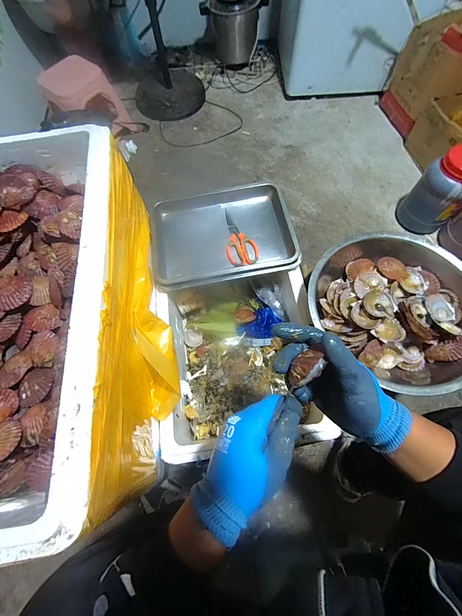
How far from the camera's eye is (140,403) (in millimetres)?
493

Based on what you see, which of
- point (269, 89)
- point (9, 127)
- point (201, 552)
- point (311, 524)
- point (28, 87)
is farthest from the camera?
point (269, 89)

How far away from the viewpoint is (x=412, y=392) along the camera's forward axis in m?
0.508

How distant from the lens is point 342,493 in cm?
68.6

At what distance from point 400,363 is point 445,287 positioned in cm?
22.4

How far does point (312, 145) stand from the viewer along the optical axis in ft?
4.262

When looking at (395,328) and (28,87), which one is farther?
(28,87)

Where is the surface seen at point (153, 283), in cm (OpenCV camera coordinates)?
(-20.7, -6.6, 70.8)

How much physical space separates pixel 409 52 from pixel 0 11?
1.805 m

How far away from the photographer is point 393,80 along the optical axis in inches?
50.64

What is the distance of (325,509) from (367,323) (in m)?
0.546

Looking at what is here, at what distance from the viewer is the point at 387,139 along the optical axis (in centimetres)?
132.1

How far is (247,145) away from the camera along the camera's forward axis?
132.5cm

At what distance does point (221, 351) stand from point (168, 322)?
20.7 cm

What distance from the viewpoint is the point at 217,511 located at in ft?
0.851

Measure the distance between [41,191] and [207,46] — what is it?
1750mm

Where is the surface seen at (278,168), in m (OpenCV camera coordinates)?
(0.225, -0.663, 1.257)

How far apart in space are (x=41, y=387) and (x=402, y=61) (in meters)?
1.882

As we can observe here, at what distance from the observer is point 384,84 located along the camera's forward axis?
138.5 cm

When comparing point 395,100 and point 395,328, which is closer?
point 395,328

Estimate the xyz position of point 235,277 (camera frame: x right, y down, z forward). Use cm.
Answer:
(1.1, -8.1, 69.6)

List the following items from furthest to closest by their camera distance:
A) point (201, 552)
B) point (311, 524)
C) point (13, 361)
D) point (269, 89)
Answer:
point (269, 89) → point (311, 524) → point (13, 361) → point (201, 552)
